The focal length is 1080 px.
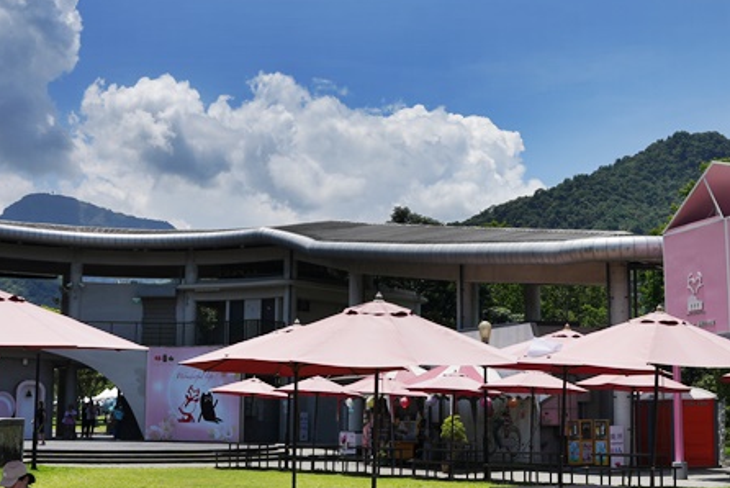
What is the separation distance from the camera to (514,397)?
3125cm

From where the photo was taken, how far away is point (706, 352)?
1048 cm

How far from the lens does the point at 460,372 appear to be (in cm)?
2232

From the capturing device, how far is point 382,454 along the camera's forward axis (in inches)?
1180

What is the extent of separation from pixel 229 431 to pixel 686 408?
17311 millimetres

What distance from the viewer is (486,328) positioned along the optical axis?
2783 centimetres

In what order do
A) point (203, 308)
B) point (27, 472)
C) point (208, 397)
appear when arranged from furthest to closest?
point (203, 308) > point (208, 397) > point (27, 472)

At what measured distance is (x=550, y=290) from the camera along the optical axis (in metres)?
78.4

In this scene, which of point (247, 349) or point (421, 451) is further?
point (421, 451)

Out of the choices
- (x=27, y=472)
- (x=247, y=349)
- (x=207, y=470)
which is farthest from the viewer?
(x=207, y=470)

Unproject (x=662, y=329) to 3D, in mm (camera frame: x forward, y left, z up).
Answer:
(10880, -3046, -883)

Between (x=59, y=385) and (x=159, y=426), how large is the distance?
8.68 metres

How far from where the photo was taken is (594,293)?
2978 inches

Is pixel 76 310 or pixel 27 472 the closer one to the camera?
pixel 27 472

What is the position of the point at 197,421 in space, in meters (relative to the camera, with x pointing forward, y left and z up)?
(38.72, 5.81, -6.20)

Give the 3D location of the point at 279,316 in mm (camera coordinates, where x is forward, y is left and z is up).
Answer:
(41900, 3235, -2774)

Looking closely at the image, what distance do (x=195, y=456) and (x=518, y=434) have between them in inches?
368

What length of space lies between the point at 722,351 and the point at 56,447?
84.6 ft

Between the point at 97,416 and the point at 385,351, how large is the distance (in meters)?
53.5

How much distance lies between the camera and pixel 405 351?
31.0ft

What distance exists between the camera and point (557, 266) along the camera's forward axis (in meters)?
37.0

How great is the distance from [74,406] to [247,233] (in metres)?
11.0

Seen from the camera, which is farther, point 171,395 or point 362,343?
point 171,395
